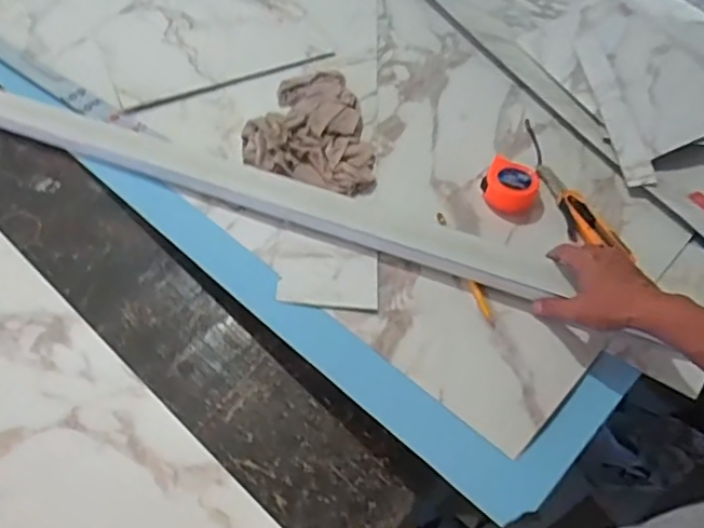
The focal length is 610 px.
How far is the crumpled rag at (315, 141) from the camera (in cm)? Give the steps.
Edges: (241, 146), (372, 146)
True size ≈ 19.1 cm
Size in pixels = 372 - 241 = 131 px
Depth = focal length × true size / size in pixels = 610 × 19.1 / 131 = 88.9 cm
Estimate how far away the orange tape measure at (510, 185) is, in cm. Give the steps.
Edges: (482, 176), (537, 200)
True size ≈ 7.8 cm
Size in pixels = √((537 - 482)² + (200 - 176)²) = 60 px
Depth = focal length × true size / size in pixels = 610 × 7.8 / 60 = 79.3 cm
